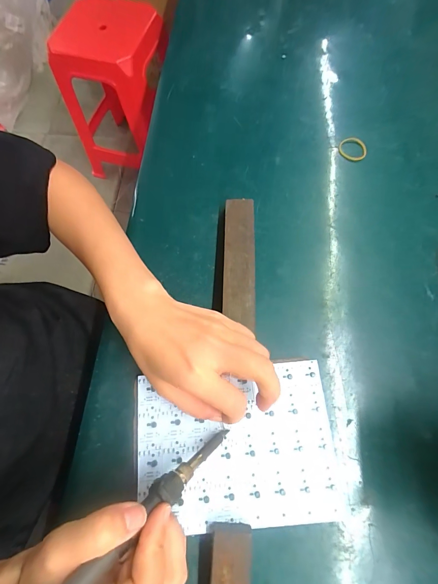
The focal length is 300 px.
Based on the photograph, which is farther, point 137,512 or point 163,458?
point 163,458

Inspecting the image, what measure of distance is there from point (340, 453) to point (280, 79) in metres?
0.473

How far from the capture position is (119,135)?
1.294 metres

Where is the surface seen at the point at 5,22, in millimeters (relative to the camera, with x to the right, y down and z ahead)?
(-823, -1038, 1137)

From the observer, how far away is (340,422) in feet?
0.894

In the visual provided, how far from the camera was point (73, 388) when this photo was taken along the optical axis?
0.404m

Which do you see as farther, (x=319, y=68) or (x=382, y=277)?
(x=319, y=68)

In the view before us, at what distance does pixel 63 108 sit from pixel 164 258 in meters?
1.563

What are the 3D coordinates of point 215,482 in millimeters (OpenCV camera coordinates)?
(-3, 160, 248)

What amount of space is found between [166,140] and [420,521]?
18.78 inches

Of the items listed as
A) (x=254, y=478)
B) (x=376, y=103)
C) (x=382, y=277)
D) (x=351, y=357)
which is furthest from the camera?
(x=376, y=103)

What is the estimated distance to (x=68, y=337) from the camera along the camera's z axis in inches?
16.93

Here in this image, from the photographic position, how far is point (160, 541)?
0.181 meters

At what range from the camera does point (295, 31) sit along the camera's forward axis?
0.459 metres

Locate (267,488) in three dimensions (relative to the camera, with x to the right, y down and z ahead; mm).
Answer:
(40, 163, 245)

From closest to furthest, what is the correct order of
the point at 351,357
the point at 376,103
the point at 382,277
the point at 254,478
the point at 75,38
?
the point at 254,478
the point at 351,357
the point at 382,277
the point at 376,103
the point at 75,38

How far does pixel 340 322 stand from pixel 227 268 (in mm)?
129

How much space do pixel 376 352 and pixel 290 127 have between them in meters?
0.296

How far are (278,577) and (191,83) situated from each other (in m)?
0.552

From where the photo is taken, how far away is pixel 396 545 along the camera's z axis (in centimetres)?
24.0

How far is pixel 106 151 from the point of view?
1082 millimetres

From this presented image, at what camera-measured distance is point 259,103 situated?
1.304 feet

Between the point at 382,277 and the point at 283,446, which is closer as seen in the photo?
the point at 283,446
